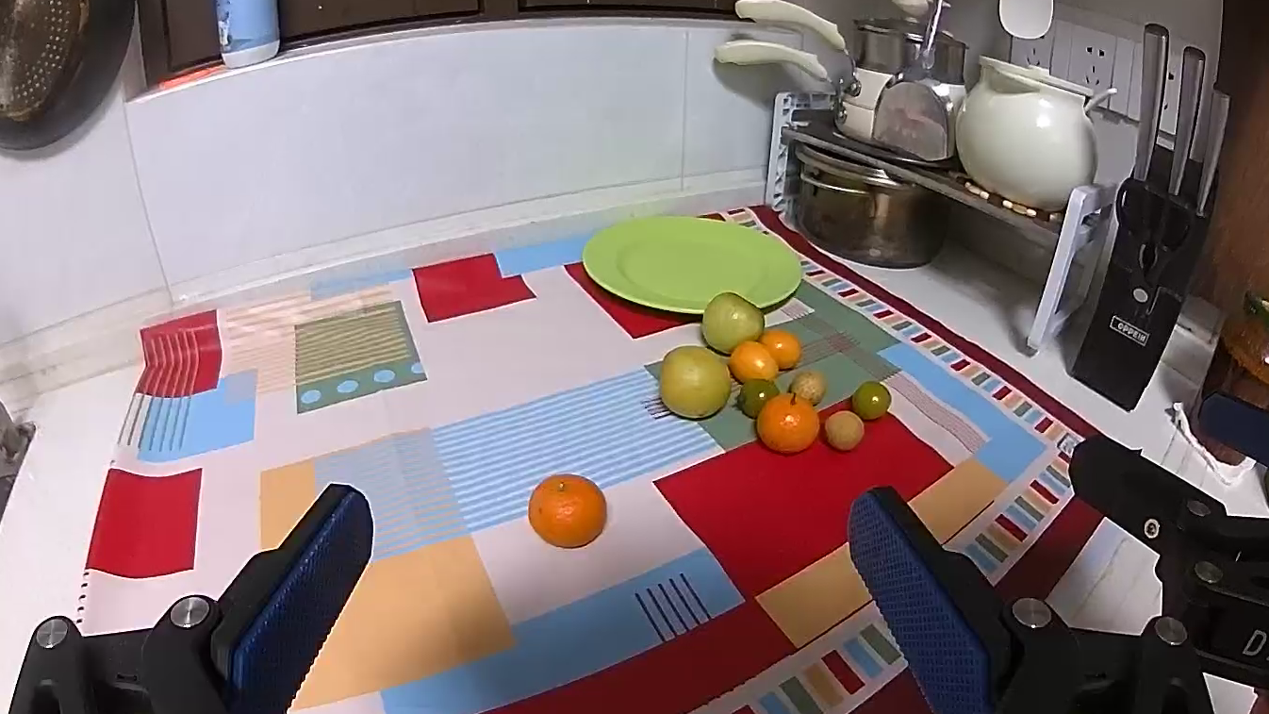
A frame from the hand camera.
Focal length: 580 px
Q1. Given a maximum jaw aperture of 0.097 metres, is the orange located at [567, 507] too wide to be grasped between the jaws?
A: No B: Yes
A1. A: No

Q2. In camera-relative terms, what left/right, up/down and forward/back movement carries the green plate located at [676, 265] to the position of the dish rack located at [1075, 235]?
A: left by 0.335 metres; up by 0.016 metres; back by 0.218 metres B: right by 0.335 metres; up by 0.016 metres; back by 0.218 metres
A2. B: right by 0.335 metres; up by 0.016 metres; back by 0.218 metres

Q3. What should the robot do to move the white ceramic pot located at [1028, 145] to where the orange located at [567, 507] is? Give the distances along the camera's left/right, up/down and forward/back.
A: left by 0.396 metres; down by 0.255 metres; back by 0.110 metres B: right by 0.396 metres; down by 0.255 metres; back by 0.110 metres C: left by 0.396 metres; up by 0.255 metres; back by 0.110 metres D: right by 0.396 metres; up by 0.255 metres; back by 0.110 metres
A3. A: left by 0.396 metres; down by 0.255 metres; back by 0.110 metres

